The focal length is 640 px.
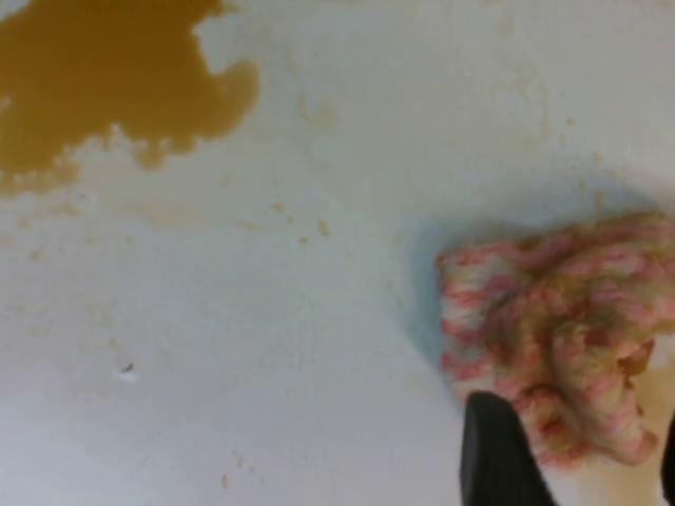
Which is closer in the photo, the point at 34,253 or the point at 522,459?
the point at 522,459

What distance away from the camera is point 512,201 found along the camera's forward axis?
0.817ft

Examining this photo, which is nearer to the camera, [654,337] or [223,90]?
[654,337]

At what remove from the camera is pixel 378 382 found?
10.13 inches

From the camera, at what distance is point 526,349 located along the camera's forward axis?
223mm

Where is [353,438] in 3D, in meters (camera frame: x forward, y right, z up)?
(0.259, 0.010, -0.072)

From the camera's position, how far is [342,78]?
0.865 ft

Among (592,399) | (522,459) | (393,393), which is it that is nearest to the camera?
(522,459)

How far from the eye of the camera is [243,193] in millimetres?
271

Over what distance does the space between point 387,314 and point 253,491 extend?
9.3 cm

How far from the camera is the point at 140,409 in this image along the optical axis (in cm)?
27.7

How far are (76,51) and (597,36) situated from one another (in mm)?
217

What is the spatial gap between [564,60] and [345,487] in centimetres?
18.9

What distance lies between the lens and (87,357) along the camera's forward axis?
0.28 m

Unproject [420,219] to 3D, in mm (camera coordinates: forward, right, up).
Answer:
(255, 37, 16)

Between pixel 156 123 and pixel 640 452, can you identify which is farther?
pixel 156 123

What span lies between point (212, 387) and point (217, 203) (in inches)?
3.09

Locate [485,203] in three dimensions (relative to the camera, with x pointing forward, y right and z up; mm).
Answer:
(251, 61, 22)

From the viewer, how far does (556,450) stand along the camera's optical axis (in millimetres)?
239

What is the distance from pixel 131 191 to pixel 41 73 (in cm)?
6.8

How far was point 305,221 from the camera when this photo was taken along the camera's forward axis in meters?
0.27

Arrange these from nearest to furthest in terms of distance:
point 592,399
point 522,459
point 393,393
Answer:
point 522,459 < point 592,399 < point 393,393

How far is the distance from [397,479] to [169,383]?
0.10 m
